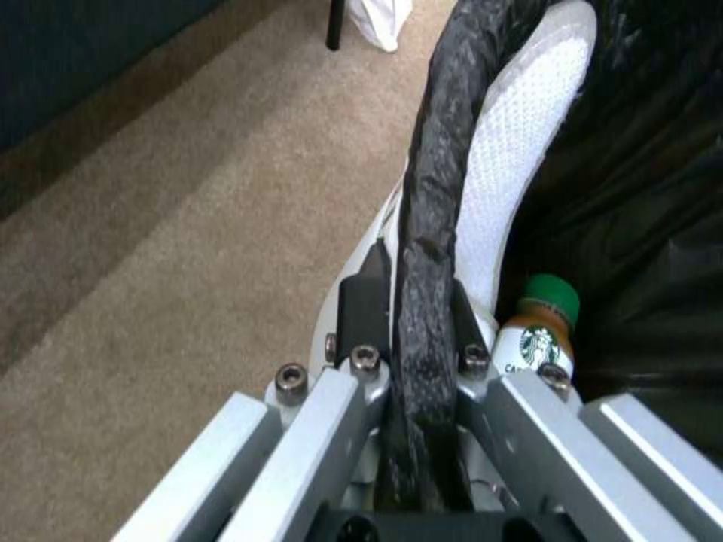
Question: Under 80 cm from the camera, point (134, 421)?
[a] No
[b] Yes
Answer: [b]

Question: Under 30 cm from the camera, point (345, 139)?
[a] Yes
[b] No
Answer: [b]

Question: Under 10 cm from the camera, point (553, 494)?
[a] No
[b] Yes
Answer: [b]

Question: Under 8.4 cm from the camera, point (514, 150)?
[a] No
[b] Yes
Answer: [a]

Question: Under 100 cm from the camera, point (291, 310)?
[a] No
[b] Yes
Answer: [b]

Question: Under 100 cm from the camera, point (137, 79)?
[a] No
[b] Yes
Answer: [b]

